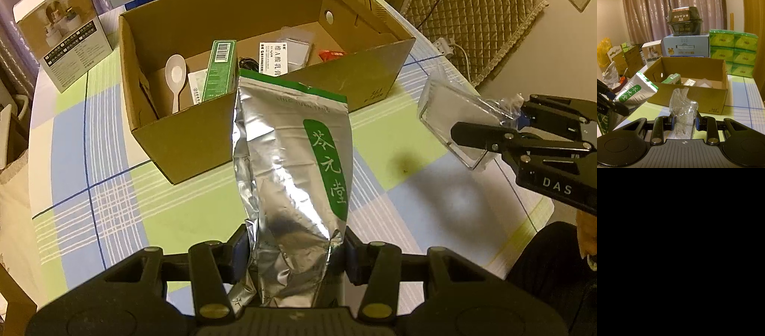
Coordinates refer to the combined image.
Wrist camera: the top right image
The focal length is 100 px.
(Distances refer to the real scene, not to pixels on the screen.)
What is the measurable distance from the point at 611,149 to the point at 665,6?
1669mm

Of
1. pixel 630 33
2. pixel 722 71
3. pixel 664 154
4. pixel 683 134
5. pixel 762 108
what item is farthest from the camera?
pixel 630 33

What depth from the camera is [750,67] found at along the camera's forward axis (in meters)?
0.44

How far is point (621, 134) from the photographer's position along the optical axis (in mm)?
54

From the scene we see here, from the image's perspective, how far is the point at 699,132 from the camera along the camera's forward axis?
28.5cm

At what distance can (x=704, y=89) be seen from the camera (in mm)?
277

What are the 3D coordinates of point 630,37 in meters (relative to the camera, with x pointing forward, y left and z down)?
(1.589, 1.025, -0.940)

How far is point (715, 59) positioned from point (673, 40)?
27.8cm

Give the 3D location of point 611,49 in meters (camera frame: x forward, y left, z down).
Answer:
(1.167, 1.090, -0.553)

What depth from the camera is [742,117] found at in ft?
1.00

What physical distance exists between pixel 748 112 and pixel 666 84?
1.123 feet

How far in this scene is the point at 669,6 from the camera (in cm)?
112.0

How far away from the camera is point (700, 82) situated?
49.3 centimetres

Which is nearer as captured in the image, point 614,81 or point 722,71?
point 722,71

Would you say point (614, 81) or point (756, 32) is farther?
point (614, 81)

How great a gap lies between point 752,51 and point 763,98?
0.72m

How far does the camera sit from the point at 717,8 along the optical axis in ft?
3.50

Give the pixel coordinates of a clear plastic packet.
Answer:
(683, 109)
